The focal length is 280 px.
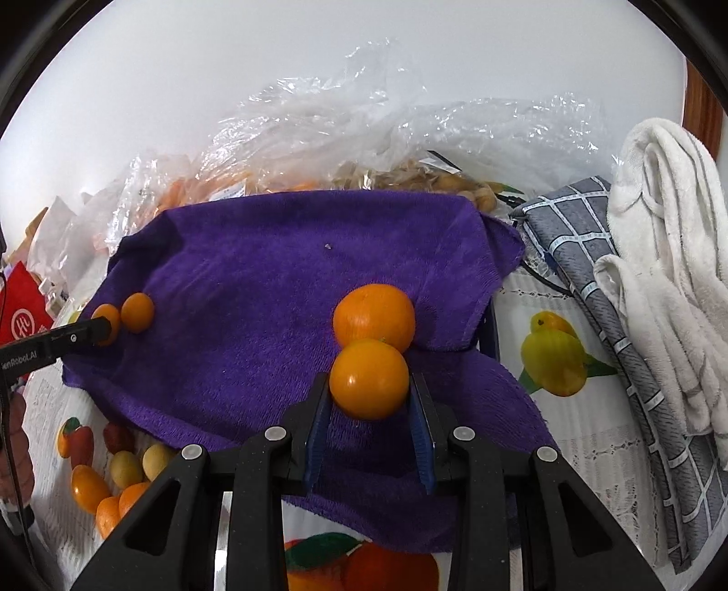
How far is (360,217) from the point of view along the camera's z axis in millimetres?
220

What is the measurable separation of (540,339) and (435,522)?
12.9cm

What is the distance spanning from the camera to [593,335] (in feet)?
0.495

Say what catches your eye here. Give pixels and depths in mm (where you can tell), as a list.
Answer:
- white towel [669,255]
- larger orange [374,316]: 128 mm
- grey checked cloth [587,255]: 154 mm

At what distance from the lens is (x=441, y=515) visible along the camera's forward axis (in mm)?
77

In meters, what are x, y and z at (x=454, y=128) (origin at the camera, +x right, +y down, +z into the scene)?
(0.064, -0.136, 0.172)

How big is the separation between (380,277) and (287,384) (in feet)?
0.313

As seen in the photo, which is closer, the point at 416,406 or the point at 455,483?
the point at 455,483

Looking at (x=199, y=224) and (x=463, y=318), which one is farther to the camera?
(x=199, y=224)

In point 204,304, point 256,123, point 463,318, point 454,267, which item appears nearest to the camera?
point 463,318

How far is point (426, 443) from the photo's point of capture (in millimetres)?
74

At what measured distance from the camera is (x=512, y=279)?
7.49 inches

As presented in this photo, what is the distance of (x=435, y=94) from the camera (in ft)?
0.618

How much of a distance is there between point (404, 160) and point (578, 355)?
0.662 feet

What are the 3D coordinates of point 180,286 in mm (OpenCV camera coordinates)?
(-168, -21, 208)

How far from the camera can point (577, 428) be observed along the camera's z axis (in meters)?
0.115

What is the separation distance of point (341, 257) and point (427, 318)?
3.46 inches

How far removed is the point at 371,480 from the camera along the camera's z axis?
0.087 metres
